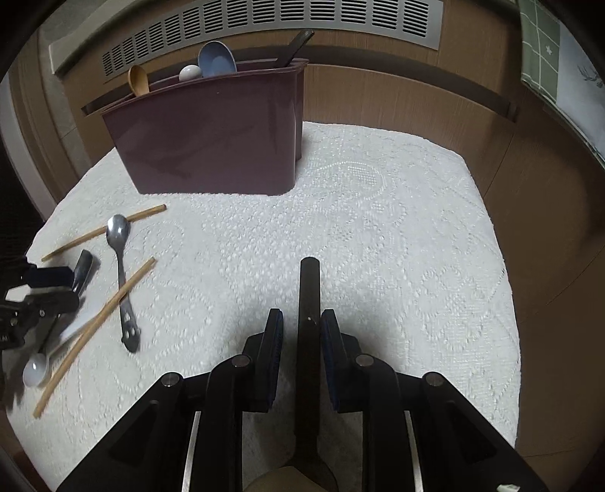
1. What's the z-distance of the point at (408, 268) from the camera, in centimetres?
around 14.6 cm
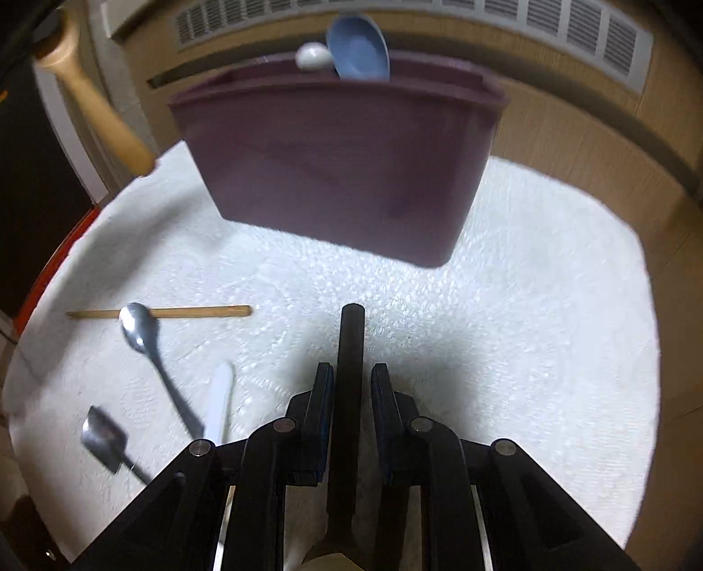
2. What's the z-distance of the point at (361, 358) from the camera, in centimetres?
around 12.8 cm
